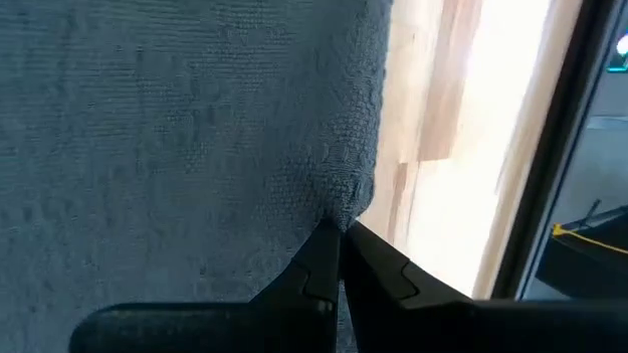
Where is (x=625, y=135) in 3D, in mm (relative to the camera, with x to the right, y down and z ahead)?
(2206, -291, 2311)

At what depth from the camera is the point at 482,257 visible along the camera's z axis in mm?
272

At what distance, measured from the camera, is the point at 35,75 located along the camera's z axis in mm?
102

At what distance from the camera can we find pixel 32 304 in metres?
0.122

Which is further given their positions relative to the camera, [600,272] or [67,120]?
[600,272]

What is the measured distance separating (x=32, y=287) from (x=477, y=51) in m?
0.243

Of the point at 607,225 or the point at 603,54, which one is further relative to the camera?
the point at 607,225

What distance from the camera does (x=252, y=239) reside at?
14.4 cm

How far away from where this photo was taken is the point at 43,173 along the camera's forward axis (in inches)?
4.35

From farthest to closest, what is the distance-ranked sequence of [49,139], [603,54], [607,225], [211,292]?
1. [607,225]
2. [603,54]
3. [211,292]
4. [49,139]

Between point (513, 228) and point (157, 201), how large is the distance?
0.280m

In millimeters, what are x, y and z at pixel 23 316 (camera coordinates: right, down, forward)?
(-111, 53, 122)

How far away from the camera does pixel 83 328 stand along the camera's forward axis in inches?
1.36

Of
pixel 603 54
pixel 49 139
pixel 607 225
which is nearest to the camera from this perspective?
pixel 49 139

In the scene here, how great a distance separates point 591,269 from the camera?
6.381ft

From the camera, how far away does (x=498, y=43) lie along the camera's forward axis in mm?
197

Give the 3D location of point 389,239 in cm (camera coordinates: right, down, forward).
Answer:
(4.8, 4.1, 20.9)

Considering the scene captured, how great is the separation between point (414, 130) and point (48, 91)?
0.166 metres

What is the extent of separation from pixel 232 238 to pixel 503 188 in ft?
0.701

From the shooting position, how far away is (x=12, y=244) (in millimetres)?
113

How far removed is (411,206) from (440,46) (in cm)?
9.5

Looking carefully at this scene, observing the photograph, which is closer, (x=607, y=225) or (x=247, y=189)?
(x=247, y=189)

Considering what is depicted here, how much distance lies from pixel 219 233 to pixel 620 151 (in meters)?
3.170
